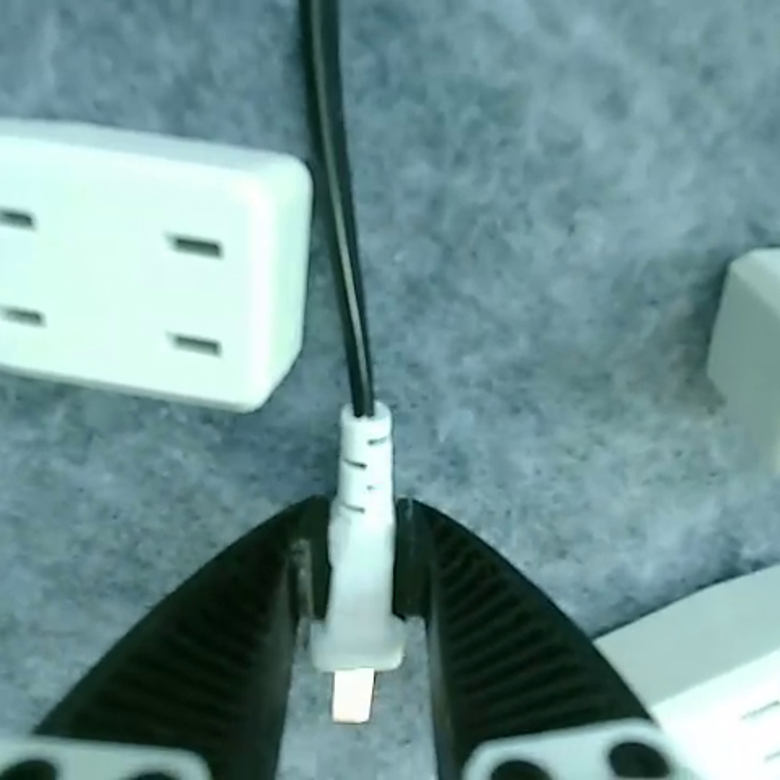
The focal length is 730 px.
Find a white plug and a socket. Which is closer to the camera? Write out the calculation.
White plug: pixel (358, 561), depth ≈ 11.2 cm
Socket: pixel (86, 262), depth ≈ 8.8 cm
Depths: 8.8 < 11.2
Answer: socket
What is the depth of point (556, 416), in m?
0.119
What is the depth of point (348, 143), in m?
0.103
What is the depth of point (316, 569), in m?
0.110
